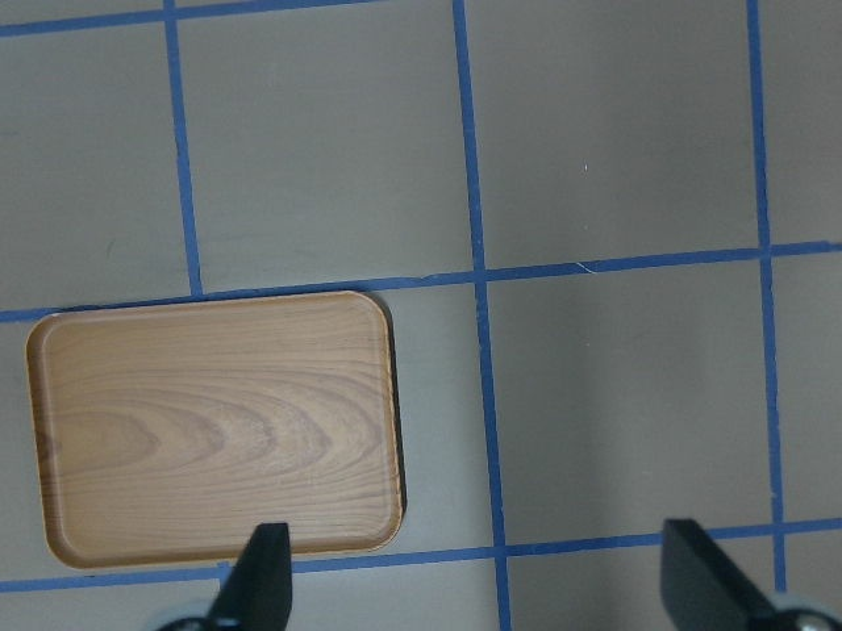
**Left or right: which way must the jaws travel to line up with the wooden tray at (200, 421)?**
left

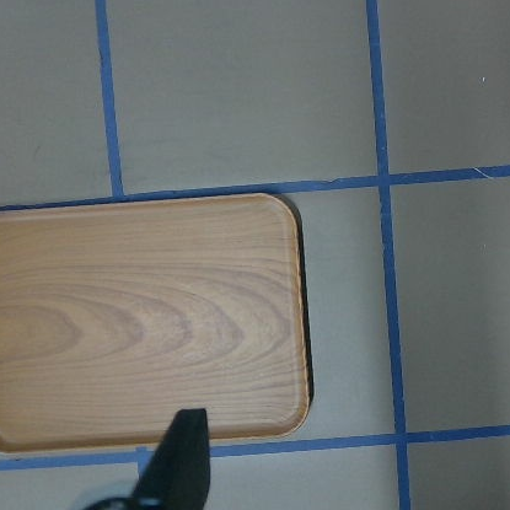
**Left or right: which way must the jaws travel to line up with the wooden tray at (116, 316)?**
left

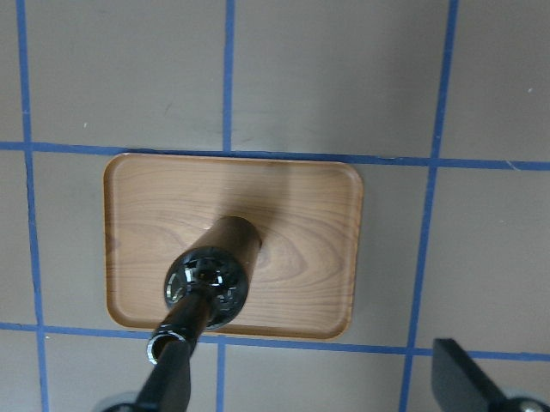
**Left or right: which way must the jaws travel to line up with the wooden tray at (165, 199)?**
left

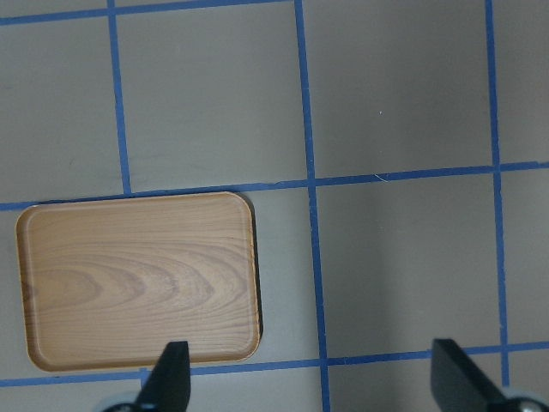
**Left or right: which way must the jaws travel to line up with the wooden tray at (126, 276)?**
left

